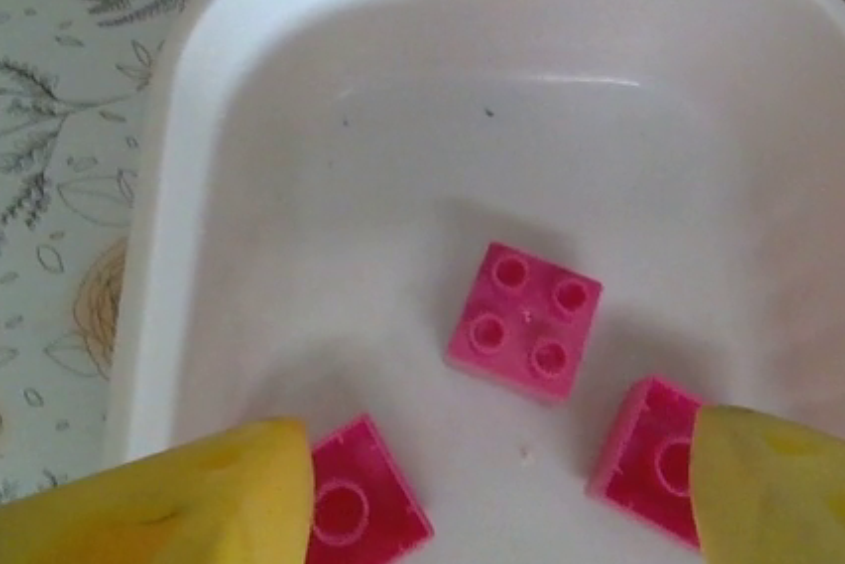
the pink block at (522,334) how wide 31 millimeters
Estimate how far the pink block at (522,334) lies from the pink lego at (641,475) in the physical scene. 42 millimeters
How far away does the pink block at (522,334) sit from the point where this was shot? 191 millimeters
